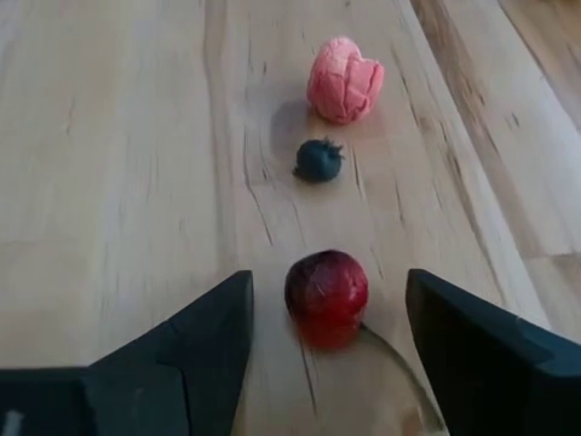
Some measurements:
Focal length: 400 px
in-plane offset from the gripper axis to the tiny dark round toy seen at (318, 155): 0.2 inches left; 1.2 inches up
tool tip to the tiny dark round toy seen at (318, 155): 1.8 inches
